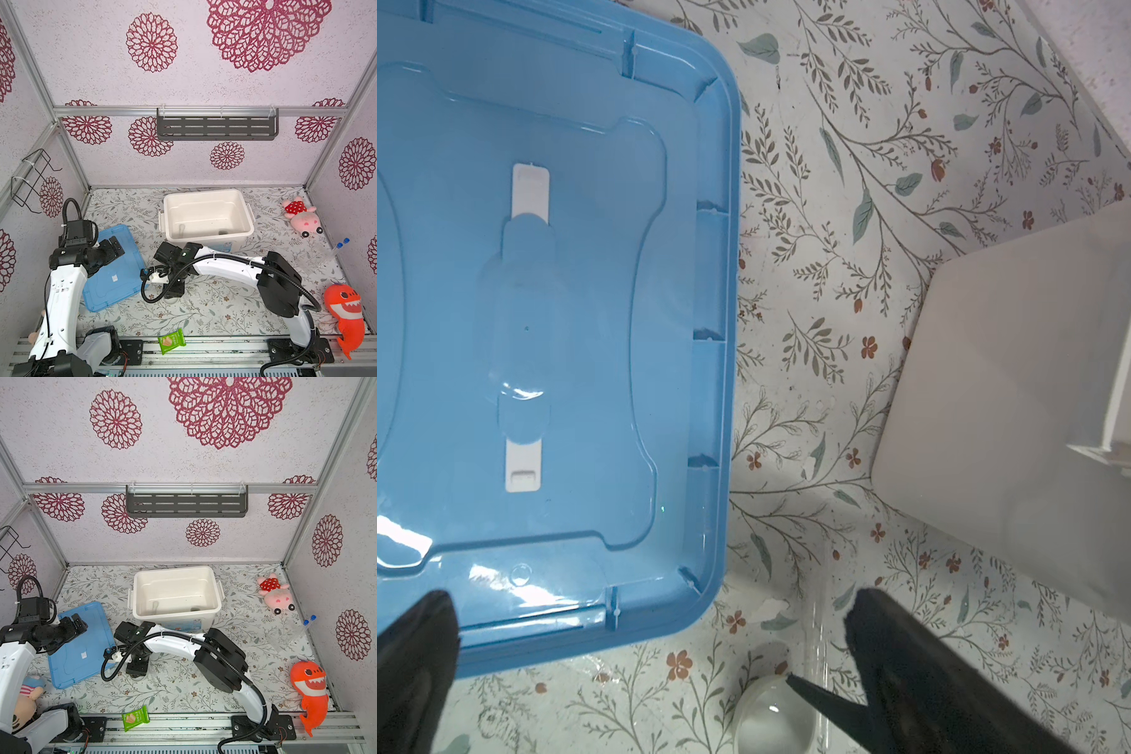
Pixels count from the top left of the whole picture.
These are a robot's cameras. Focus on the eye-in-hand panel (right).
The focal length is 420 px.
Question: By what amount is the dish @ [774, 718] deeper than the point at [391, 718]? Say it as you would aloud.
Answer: two hundred fifty-three millimetres

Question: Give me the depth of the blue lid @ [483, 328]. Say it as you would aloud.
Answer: one hundred ninety-five millimetres

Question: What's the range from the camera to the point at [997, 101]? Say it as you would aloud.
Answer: four hundred fifteen millimetres

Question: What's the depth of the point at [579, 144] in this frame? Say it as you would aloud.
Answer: two hundred nineteen millimetres

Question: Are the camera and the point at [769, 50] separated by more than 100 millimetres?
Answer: yes

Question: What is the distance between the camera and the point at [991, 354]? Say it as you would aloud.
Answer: two hundred ninety-seven millimetres

